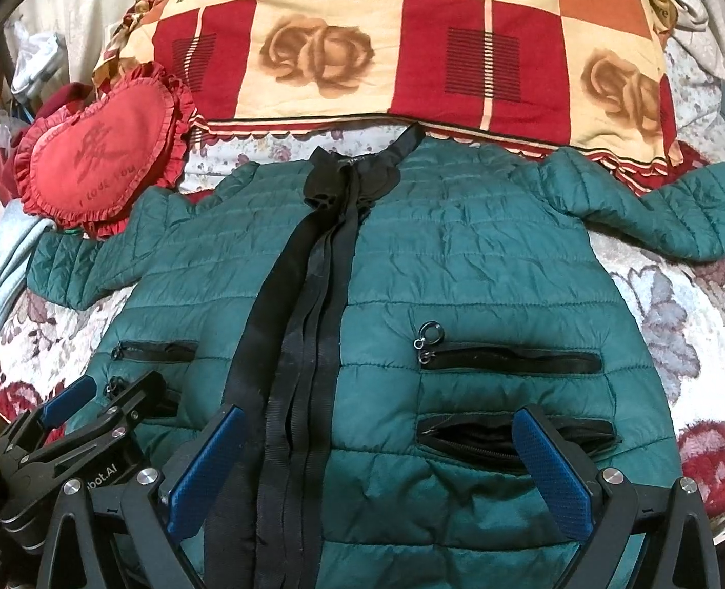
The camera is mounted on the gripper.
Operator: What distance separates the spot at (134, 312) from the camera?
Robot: approximately 0.249 m
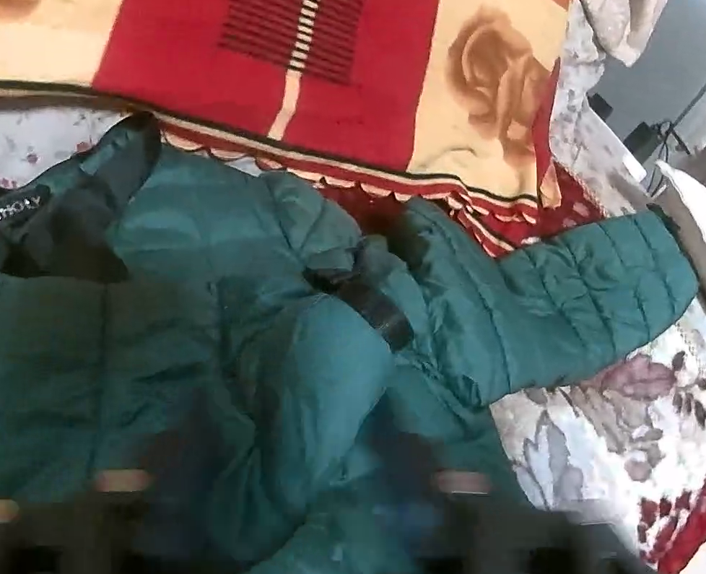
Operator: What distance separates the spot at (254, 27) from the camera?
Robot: approximately 0.280 m
